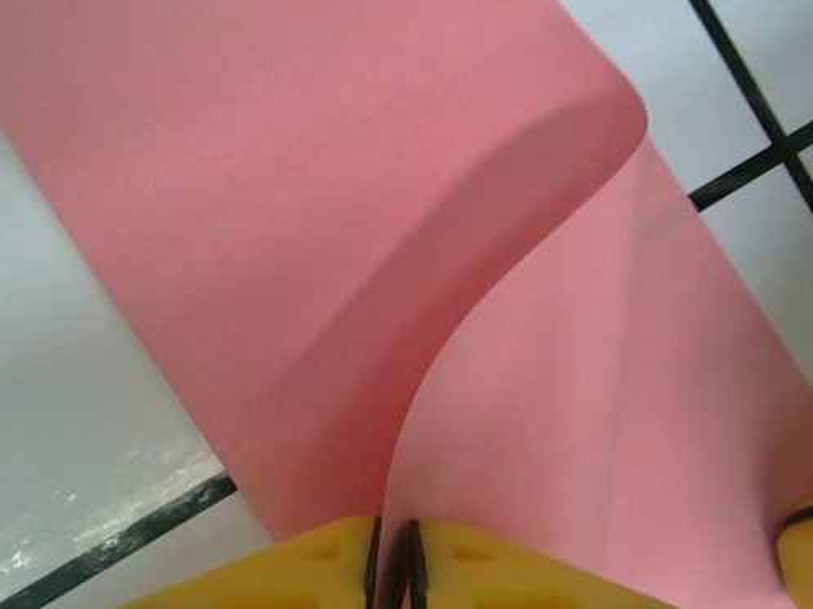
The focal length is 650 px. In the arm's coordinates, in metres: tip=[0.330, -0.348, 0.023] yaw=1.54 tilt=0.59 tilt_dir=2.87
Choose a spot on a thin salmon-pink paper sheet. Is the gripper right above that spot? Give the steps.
Thin salmon-pink paper sheet: at (368, 196)
Where the gripper would land: (399, 547)
Error right in the image ~ -0.004 m
Error up in the image ~ 0.056 m
Image right, in the arm's axes = (cos(yaw), sin(yaw)) = (cos(1.54), sin(1.54)) = (0.031, 1.000)
Image up, in the arm's axes = (-sin(yaw), cos(yaw)) = (-1.000, 0.031)
Move = error right * image right + error up * image up = -0.004 * (0.031, 1.000) + 0.056 * (-1.000, 0.031) = (-0.056, -0.002) m
Goal = tip + move = (0.330, -0.348) + (-0.056, -0.002) = (0.274, -0.350) m
Distance to move = sqrt((-0.056)**2 + (-0.002)**2) = 0.056 m
Lined up (within 0.02 m)? 0.056 >= 0.02, so no
